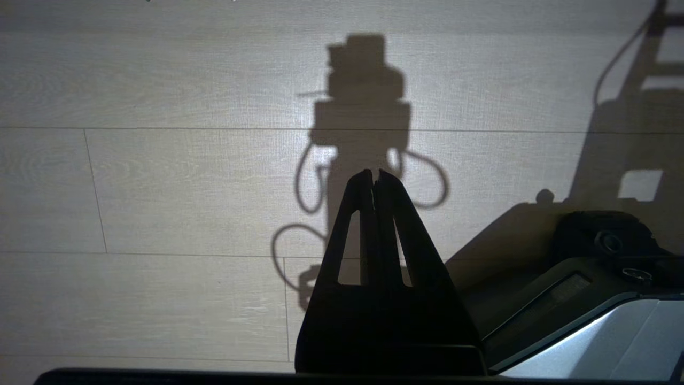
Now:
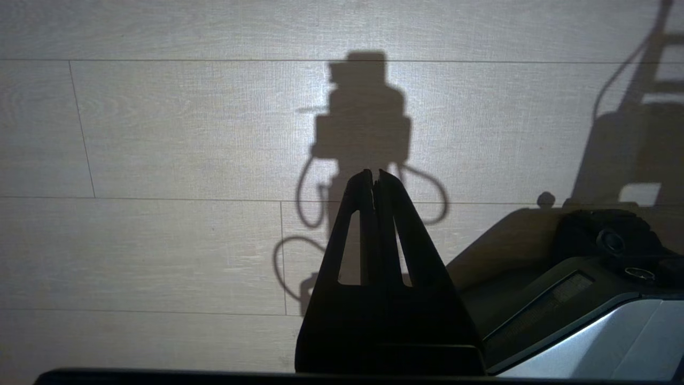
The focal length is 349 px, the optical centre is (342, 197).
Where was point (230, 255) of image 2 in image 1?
[235, 306]
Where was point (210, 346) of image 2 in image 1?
out of view
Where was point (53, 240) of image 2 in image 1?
[66, 291]
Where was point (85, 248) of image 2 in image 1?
[96, 299]
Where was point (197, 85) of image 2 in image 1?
[205, 151]
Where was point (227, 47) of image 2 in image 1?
[233, 117]
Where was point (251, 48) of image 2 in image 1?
[257, 118]
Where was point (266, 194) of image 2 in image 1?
[270, 250]
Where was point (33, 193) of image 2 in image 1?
[48, 248]
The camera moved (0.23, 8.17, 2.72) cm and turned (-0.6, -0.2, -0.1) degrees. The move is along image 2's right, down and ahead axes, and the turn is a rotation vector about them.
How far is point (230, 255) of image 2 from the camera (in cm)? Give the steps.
Same point in image 1: (235, 306)
Lens distortion: small
With the camera's turn undone = (235, 306) rotated by (0.6, 0.2, 0.1) degrees = (236, 302)
Disparity in y = 302 - 255 = 47 px
Pixels from centre = 302 - 197 = 105 px
Depth = (focal length * move down - pixels from centre * move ahead) / disparity = (349 * 8.17 - 105 * 2.72) / 47 = (2851.33 - 285.6) / 47 = 2565.73 / 47 = 54.6 cm
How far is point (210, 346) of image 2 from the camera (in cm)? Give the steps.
Same point in image 1: out of view, so can't triangulate
Depth by eye: about 59.7 cm
